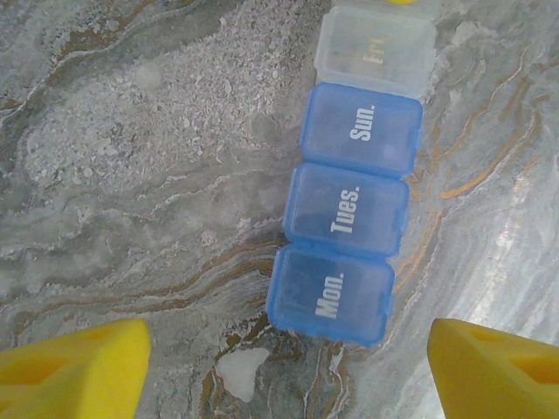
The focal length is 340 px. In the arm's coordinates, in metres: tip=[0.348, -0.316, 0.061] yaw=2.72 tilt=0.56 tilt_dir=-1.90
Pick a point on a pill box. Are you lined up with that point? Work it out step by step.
Pill box: pixel (349, 209)
Spot straight below the gripper: (291, 325)
Error right in the picture: about 0.019 m
Error up in the picture: about 0.037 m
Picture right, in the arm's axes = (cos(yaw), sin(yaw)) = (cos(2.72), sin(2.72)) = (-0.912, 0.409)
Picture up, in the arm's axes = (-sin(yaw), cos(yaw)) = (-0.409, -0.912)
Move = error right * picture right + error up * picture up = 0.019 * (-0.912, 0.409) + 0.037 * (-0.409, -0.912) = (-0.032, -0.026) m
Goal = tip + move = (0.348, -0.316) + (-0.032, -0.026) = (0.316, -0.342) m
Distance to move = sqrt((-0.032)^2 + (-0.026)^2) = 0.041 m
Lined up (within 0.02 m)? 0.041 >= 0.02, so no
